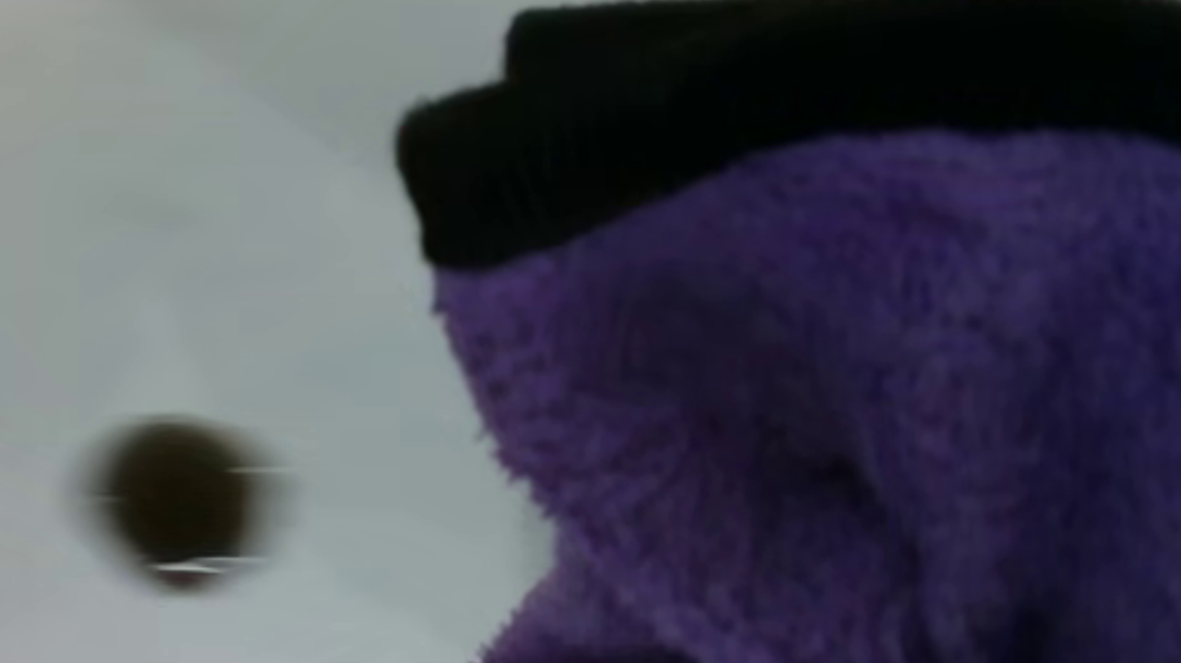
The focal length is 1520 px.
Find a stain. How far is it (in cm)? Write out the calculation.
Position in the image: (179, 498)
Opposite edges: (91, 473), (263, 530)
Size in the image = sqrt((263 - 91)**2 + (530 - 473)**2) = 181 px
Physical size ~ 2.7 cm
Distance = focal length * physical size / size in the image = 1520 * 2.7 / 181 = 22.7 cm
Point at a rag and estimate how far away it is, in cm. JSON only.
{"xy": [802, 521], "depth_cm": 11.0}
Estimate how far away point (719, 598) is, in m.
0.109
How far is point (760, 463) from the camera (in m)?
0.110
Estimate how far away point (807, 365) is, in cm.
10.8
